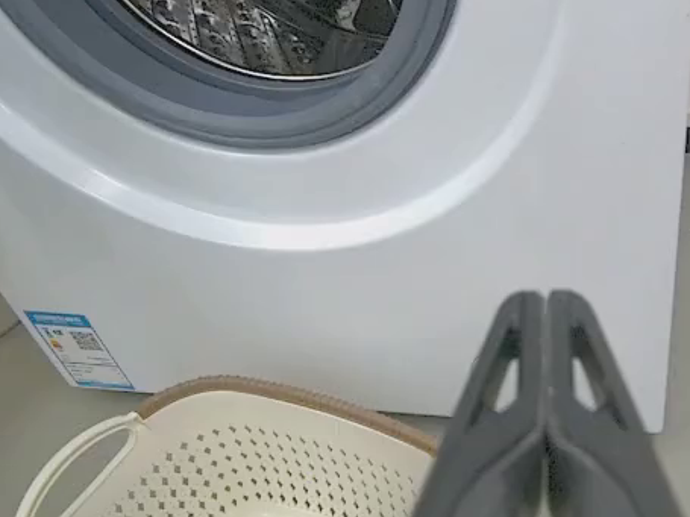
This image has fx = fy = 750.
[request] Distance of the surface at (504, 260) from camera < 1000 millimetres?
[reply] yes
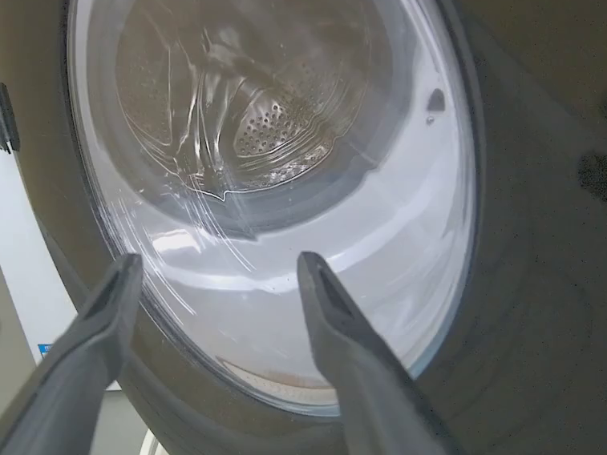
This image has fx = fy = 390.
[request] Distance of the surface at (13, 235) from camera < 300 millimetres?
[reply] no
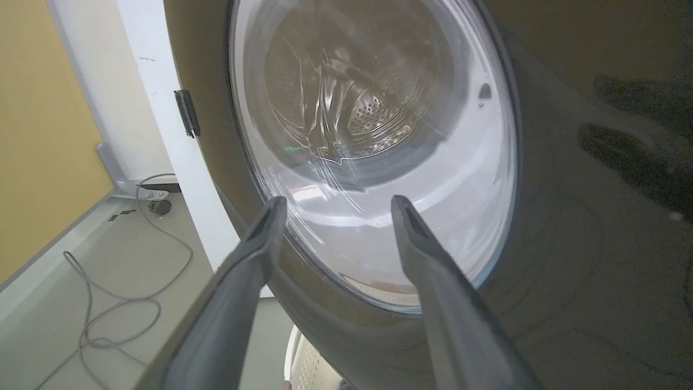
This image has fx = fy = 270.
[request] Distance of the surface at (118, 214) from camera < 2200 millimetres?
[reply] yes
